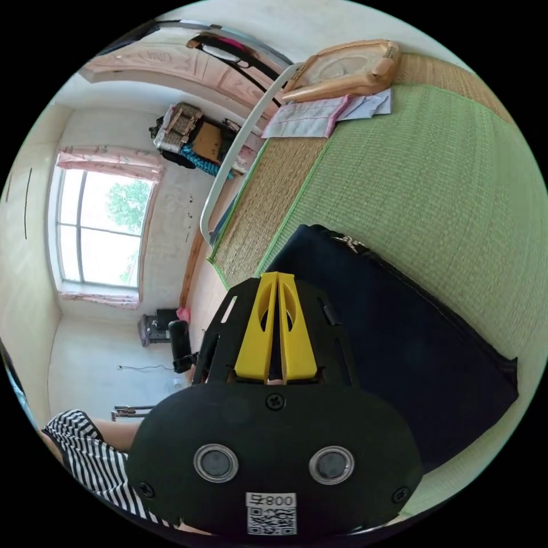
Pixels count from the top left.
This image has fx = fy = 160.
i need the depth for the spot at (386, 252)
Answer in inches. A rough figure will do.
I'd estimate 11 inches.
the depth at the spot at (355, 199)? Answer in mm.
Somewhere near 347 millimeters.
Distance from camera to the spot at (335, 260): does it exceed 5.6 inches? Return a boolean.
true
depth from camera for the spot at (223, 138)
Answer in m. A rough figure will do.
Looks like 2.09 meters.
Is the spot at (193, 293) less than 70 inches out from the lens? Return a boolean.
false
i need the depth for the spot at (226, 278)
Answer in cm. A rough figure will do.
Roughly 76 centimeters.
